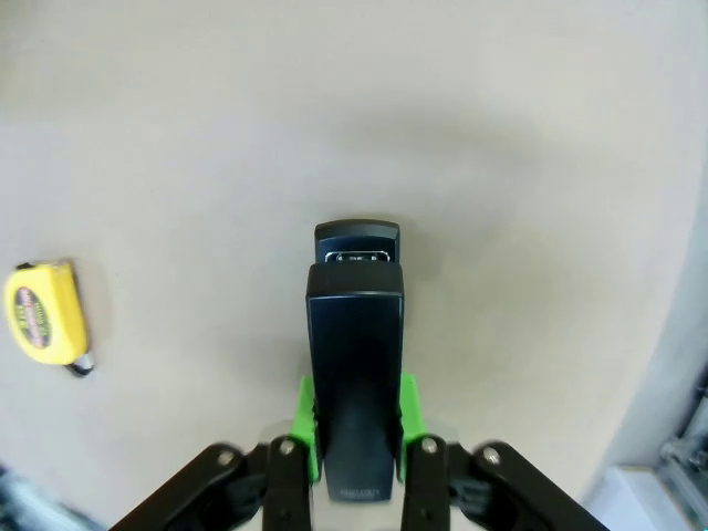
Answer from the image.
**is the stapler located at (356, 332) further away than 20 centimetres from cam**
no

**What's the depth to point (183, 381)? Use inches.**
approximately 9.4 inches

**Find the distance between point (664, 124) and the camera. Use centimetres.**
approximately 14.5 centimetres

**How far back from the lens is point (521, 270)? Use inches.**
approximately 7.3 inches

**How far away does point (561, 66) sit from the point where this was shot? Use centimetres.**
approximately 15.1 centimetres

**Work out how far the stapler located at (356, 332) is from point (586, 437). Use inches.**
approximately 7.5 inches

